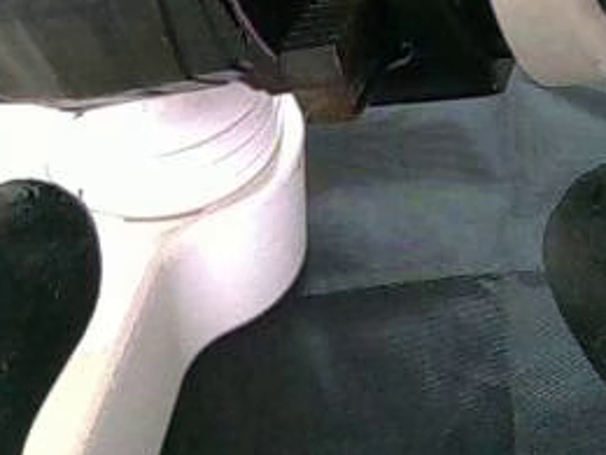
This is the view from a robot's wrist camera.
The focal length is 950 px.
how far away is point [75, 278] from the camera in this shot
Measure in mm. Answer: around 92 mm
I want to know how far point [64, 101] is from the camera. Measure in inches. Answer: around 6.3 in
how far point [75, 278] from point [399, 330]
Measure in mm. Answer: around 193 mm
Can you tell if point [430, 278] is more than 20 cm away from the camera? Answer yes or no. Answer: yes
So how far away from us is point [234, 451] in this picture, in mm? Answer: around 254 mm
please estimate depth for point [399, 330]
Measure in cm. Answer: around 27.7 cm
